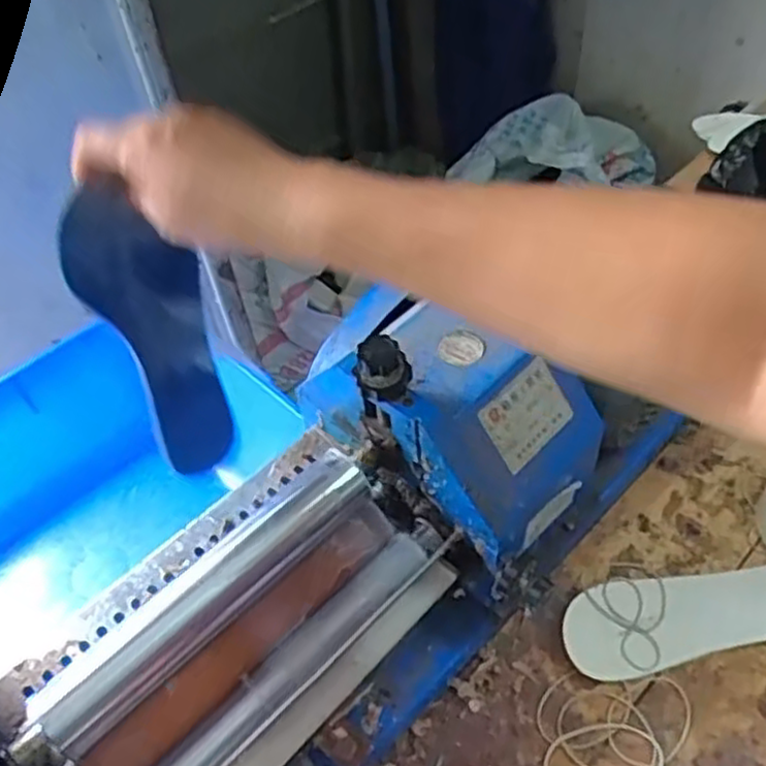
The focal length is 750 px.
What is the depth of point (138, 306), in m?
0.476
